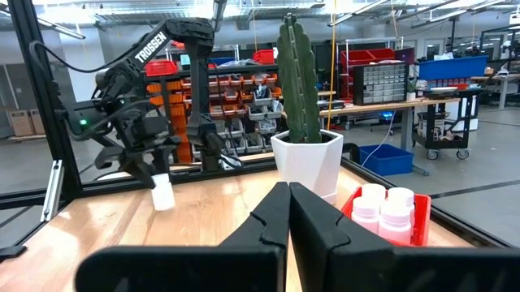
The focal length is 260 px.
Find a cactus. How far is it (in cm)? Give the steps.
Location: (293, 43)
Edge pixels: (280, 80), (315, 77)
Span in pixels = √((315 - 280)² + (80 - 77)²) = 35 px
Actual span ≈ 6.6 cm
Distance = focal length · actual span / span in pixels = 260 · 6.6 / 35 = 49.0 cm
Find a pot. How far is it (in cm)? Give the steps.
Location: (307, 161)
Edge pixels: (275, 161), (338, 168)
Span in pixels = √((338 - 275)² + (168 - 161)²) = 63 px
Actual span ≈ 12.3 cm
Distance = focal length · actual span / span in pixels = 260 · 12.3 / 63 = 50.8 cm
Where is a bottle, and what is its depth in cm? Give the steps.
Location: (366, 209)
Edge pixels: (351, 212), (379, 217)
Span in pixels = √((379 - 351)² + (217 - 212)²) = 28 px
Actual span ≈ 4.0 cm
Distance = focal length · actual span / span in pixels = 260 · 4.0 / 28 = 37.1 cm
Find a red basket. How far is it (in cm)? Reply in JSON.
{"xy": [423, 199], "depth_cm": 41.5}
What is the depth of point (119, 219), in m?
0.538
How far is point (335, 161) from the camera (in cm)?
50.1
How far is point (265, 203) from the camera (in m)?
0.082
